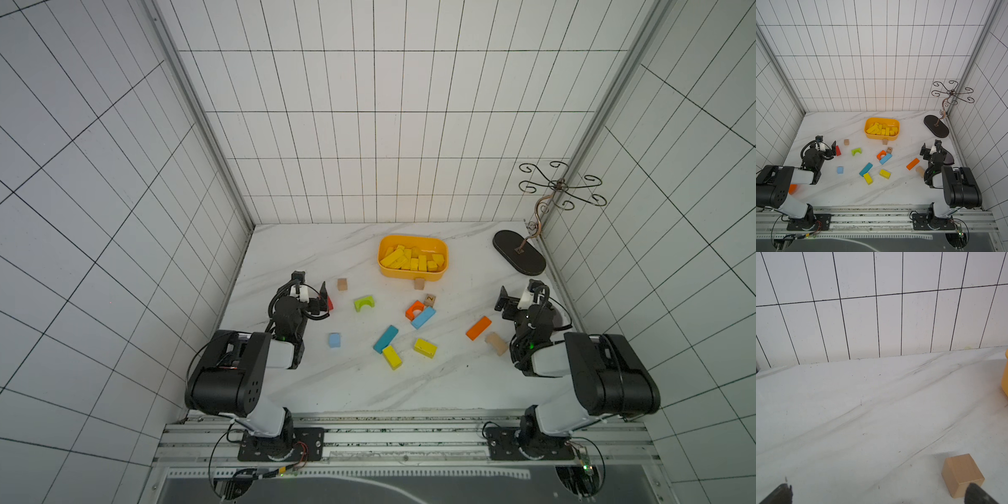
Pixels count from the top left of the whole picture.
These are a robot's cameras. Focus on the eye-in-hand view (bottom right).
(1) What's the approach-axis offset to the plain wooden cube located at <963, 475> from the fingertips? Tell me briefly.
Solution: Estimated 62 millimeters.
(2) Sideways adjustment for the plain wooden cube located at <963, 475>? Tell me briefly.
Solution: That's 92 millimeters right.
